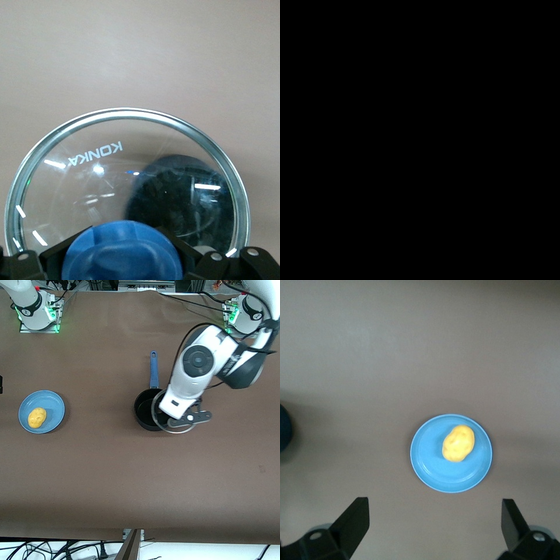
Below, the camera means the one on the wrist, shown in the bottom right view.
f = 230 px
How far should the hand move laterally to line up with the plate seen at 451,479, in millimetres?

13 millimetres right

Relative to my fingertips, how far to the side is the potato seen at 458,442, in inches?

1 inch right

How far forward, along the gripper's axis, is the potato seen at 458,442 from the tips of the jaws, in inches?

14 inches

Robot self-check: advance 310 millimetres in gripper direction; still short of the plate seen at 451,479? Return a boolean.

True

